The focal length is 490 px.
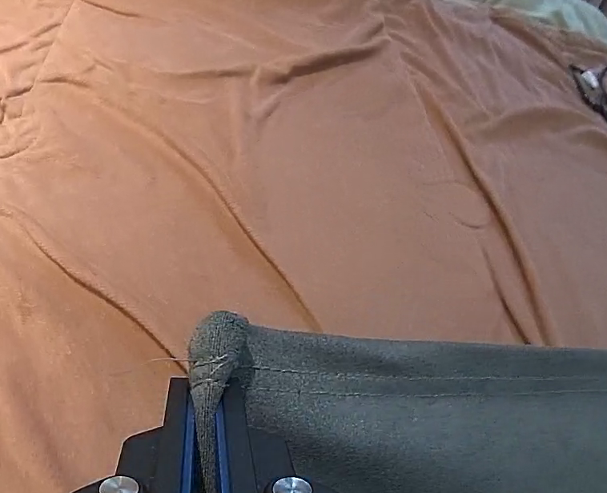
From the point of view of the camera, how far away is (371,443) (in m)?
0.144

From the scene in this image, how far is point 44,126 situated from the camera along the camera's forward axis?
33.4 cm

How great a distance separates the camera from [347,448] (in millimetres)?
142

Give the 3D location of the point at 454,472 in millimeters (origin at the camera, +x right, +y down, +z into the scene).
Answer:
(53, 72, 145)

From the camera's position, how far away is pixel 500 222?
15.98 inches

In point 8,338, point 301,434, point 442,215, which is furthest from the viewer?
point 442,215

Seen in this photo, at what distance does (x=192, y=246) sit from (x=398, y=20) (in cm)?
46.8

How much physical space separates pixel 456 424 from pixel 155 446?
10.6 centimetres

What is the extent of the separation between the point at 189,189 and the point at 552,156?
1.356ft

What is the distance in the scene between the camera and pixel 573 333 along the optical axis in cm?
34.6

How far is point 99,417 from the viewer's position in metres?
0.216

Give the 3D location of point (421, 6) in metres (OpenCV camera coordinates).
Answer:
(0.181, -0.334, 0.626)

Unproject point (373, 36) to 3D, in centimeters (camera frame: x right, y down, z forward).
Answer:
(9.4, -25.1, 55.7)

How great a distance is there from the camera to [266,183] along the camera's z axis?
35.4 cm

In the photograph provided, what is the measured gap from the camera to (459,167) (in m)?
0.439

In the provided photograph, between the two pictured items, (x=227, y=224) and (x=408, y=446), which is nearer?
(x=408, y=446)

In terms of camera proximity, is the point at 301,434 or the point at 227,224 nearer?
the point at 301,434

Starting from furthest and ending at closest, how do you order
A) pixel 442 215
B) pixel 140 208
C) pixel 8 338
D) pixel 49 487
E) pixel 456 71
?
pixel 456 71 > pixel 442 215 > pixel 140 208 > pixel 8 338 > pixel 49 487

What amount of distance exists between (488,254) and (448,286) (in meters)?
0.060

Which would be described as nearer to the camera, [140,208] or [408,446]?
[408,446]

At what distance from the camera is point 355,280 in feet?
1.052

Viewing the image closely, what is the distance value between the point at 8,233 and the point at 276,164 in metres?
0.201

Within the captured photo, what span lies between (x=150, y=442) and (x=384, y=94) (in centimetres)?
45.5
